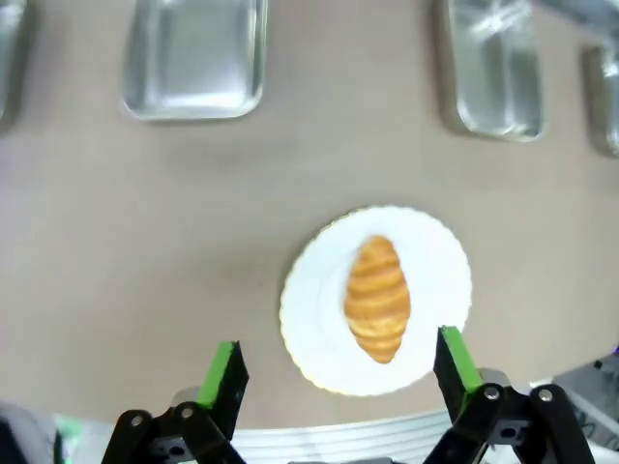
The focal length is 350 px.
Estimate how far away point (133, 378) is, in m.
0.348
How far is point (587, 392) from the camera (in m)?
1.882
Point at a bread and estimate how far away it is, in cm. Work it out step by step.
Pixel: (377, 304)
Endpoints: (347, 294), (410, 304)
Apparent span = sqrt((410 - 347)**2 + (304 - 294)**2) = 64 px
Physical span ~ 6.6 cm
Distance from the camera = focal length * physical span / apparent span = 350 * 6.6 / 64 = 36.1 cm
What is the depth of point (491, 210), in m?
0.389
